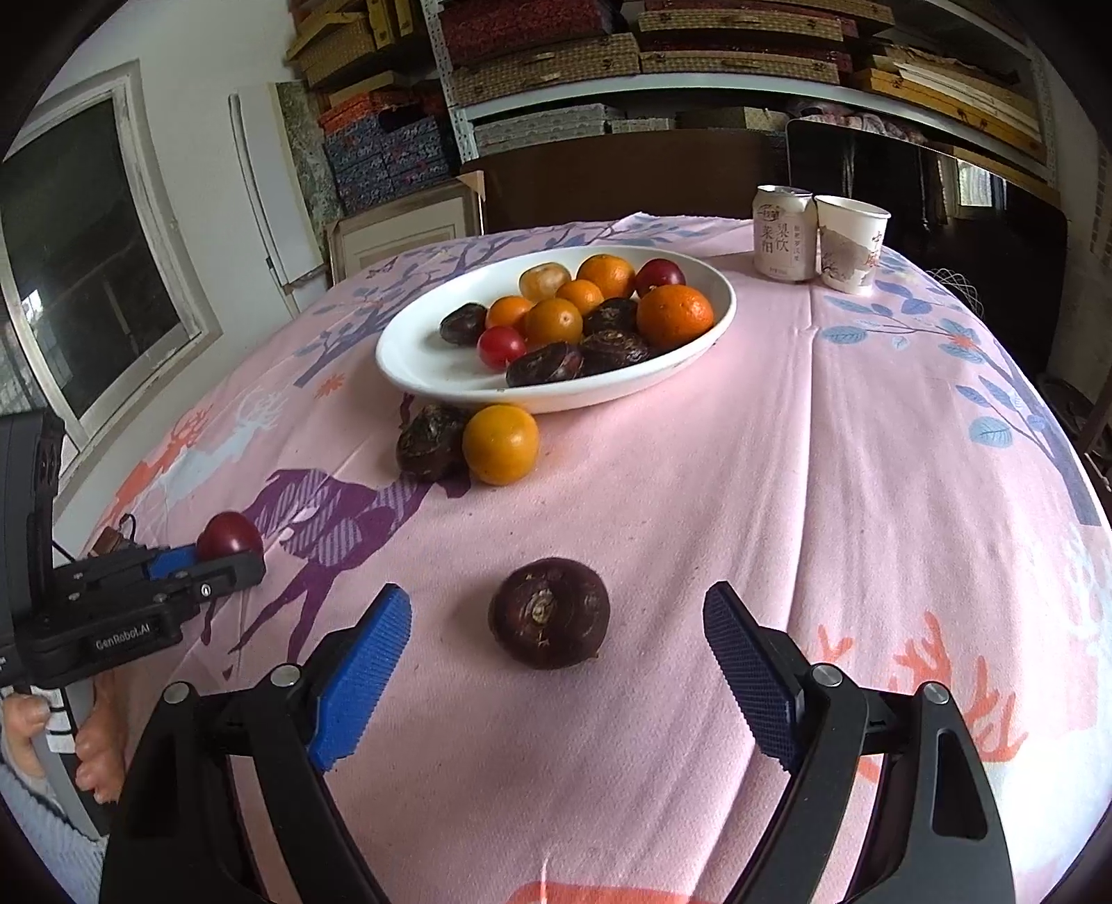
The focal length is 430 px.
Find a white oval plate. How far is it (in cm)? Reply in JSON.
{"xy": [424, 362], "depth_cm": 29.1}
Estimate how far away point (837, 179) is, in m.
0.78
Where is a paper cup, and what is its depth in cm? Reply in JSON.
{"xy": [850, 242], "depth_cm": 26.4}
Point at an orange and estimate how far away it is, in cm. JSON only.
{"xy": [501, 444], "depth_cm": 19.0}
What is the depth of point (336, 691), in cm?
6.8
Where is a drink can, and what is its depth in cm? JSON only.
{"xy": [784, 233], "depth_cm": 30.2}
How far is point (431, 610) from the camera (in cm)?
16.4
